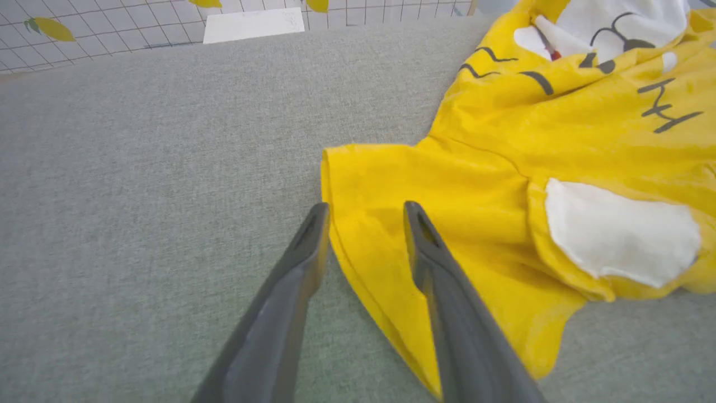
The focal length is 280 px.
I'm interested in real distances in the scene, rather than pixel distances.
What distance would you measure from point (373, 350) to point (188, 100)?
0.588 ft

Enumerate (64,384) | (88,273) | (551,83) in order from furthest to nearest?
1. (551,83)
2. (88,273)
3. (64,384)

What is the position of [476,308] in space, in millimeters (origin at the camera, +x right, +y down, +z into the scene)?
(29, 28, 65)

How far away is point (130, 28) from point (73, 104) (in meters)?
0.647

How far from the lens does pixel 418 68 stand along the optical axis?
19.5cm

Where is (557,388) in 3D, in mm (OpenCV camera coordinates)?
(79, 77, 102)

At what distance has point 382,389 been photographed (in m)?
0.100

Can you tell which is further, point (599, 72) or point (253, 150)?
point (599, 72)

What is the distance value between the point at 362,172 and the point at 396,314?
0.068 m

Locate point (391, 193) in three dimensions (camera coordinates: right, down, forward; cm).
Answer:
(1.8, 0.1, 14.0)

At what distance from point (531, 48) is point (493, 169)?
0.142m

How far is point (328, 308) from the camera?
11.3 centimetres

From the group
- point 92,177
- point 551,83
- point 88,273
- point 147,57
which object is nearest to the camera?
point 88,273

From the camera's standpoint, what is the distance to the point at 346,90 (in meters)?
0.180

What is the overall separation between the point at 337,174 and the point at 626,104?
0.192 metres

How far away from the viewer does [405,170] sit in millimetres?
142

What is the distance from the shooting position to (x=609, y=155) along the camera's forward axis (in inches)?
5.93

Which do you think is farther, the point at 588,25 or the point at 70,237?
the point at 588,25

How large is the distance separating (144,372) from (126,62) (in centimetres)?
21.4

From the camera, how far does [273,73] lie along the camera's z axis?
189mm

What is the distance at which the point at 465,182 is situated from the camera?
14.2 centimetres

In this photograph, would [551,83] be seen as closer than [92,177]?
No

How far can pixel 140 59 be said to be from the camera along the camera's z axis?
0.201 metres
